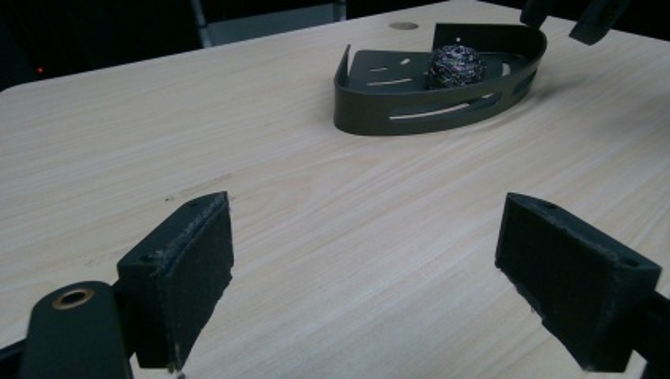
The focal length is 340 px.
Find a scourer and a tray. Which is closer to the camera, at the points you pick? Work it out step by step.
Scourer: pixel (457, 65), depth ≈ 34.3 cm
Tray: pixel (380, 119), depth ≈ 29.7 cm
Comparison: 29.7 < 34.3
Answer: tray
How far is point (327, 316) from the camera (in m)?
0.18
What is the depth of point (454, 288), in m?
0.19
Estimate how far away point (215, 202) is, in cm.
8.9
